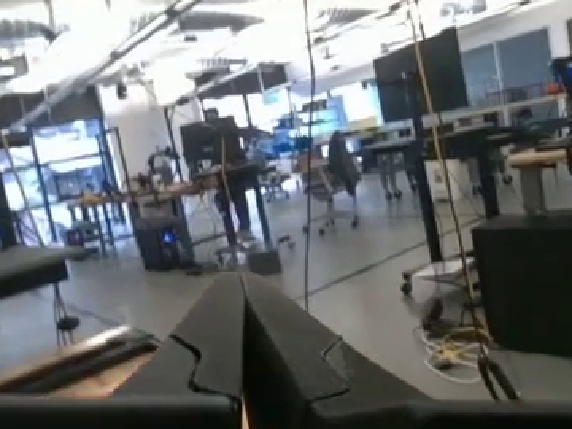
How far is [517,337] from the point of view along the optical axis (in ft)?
0.301

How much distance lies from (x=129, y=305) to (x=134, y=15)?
2643mm

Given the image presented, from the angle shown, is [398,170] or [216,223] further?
[398,170]

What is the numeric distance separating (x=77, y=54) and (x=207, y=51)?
52.42 inches

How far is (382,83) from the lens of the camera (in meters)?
3.018

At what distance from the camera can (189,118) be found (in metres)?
5.274

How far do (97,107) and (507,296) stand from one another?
410.4 cm

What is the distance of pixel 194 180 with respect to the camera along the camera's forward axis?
15.464ft

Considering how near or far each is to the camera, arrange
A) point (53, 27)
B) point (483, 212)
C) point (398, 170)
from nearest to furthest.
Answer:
point (483, 212)
point (53, 27)
point (398, 170)

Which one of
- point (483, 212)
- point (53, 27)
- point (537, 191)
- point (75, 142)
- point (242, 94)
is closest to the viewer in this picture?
point (537, 191)

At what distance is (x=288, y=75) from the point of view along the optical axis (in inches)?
209.27

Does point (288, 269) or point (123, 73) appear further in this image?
point (123, 73)

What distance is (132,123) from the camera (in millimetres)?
5107

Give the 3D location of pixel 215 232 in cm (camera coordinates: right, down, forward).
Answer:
(-72.7, 18.4, 514.2)

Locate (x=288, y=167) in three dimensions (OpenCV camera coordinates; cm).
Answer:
(-0.3, -47.2, 526.8)

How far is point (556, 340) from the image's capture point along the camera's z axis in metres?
0.086

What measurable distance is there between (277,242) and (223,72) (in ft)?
6.146

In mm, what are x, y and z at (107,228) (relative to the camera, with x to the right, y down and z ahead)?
(-1830, 141, 5054)

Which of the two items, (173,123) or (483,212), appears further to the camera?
(173,123)

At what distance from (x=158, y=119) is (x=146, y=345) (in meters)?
4.692

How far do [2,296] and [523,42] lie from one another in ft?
16.944

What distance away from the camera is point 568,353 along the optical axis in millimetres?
83

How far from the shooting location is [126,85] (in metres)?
5.067
